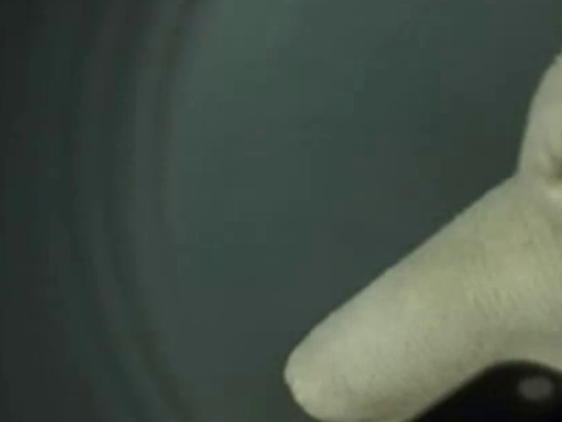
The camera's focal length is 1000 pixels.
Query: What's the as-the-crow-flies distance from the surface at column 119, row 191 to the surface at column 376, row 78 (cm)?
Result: 6.1 cm
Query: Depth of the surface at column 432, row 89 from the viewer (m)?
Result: 0.209 m
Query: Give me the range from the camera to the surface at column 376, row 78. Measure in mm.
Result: 211 mm
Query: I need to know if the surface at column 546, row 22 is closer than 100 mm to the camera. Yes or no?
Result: No
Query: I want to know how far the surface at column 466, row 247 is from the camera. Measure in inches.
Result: 6.9 in
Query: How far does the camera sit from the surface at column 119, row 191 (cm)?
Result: 22.9 cm
